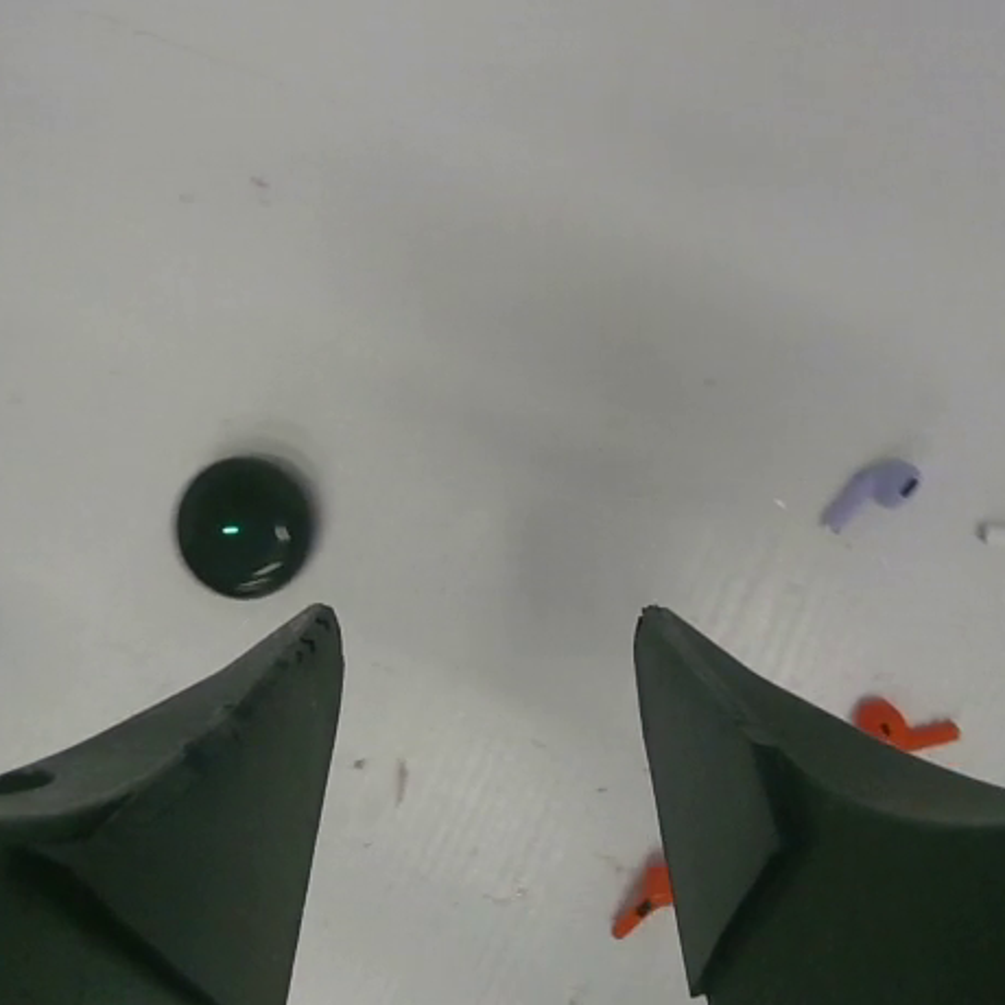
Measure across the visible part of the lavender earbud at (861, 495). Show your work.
True size ≈ 3.2 cm
Edge pixels: (824, 512), (918, 470)
Apparent size = sqrt((918 - 824)^2 + (512 - 470)^2) = 103 px
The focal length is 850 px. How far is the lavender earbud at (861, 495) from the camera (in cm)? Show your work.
Distance from the camera = focal length * true size / apparent size = 850 * 3.2 / 103 = 26.4 cm
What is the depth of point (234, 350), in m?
0.302
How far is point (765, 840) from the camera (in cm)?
8.0
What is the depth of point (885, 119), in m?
0.271
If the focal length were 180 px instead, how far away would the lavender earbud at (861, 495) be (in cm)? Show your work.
Distance from the camera = focal length * true size / apparent size = 180 * 3.2 / 103 = 5.6 cm
